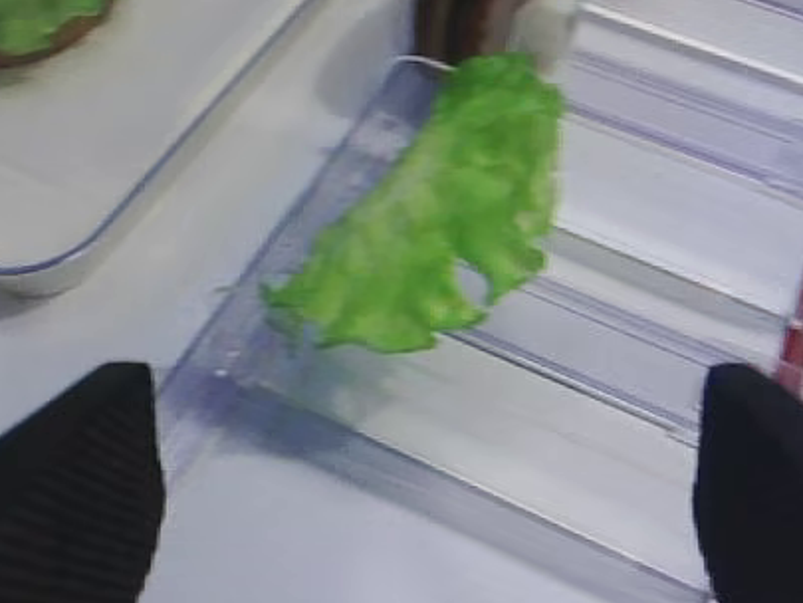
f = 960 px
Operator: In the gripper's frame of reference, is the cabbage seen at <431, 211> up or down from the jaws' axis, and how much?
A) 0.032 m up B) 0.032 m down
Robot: B
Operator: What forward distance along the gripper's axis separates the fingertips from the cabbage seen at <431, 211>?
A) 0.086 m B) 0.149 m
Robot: B
